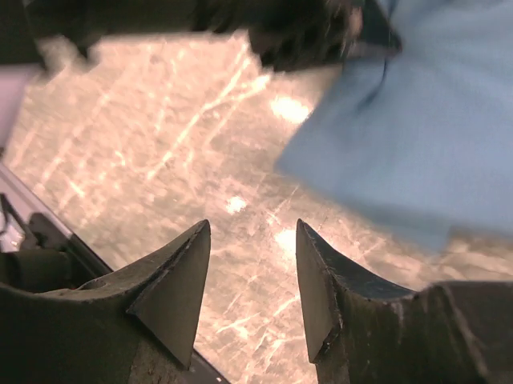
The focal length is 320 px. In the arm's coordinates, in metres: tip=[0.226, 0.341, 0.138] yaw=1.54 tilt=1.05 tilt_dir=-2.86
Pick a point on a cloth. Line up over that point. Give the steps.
Cloth: pixel (406, 143)
Going straight down, the gripper lands at: (329, 226)
Gap right in the picture ≈ 0.061 m
Gap up in the picture ≈ 0.063 m
Picture right, in the arm's axes = (cos(yaw), sin(yaw)) = (cos(1.54), sin(1.54)) = (0.031, 1.000)
Picture up, in the arm's axes = (-sin(yaw), cos(yaw)) = (-1.000, 0.031)
Move = gap right × picture right + gap up × picture up = 0.061 × (0.031, 1.000) + 0.063 × (-1.000, 0.031) = (-0.061, 0.063) m
New position = tip + move = (0.226, 0.341) + (-0.061, 0.063) = (0.165, 0.404) m
Distance to move = √((-0.061)² + 0.063²) = 0.088 m
Lined up already (within 0.02 m)? 0.088 ≥ 0.02, so no
